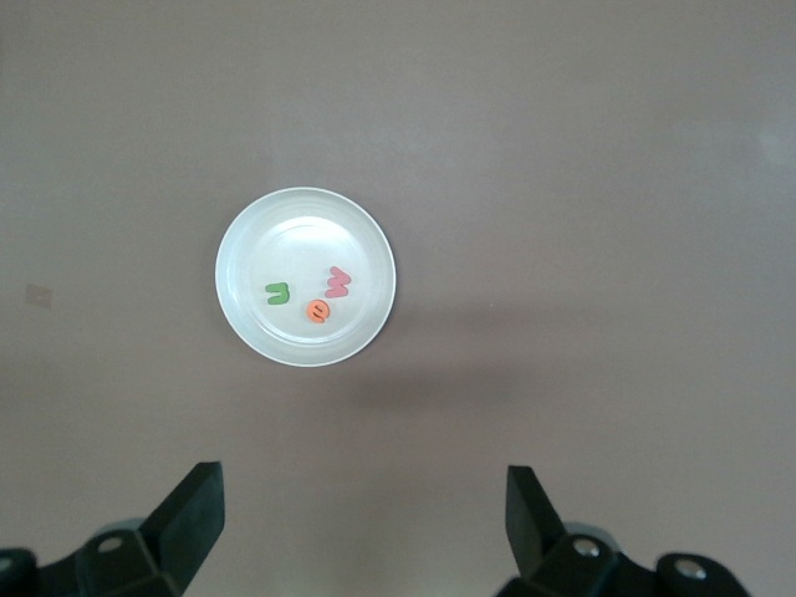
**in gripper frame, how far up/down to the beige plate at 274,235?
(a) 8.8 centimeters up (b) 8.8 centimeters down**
a

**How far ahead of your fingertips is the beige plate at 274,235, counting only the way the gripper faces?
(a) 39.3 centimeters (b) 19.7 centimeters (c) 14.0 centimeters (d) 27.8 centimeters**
a

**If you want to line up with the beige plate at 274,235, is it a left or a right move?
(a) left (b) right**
a

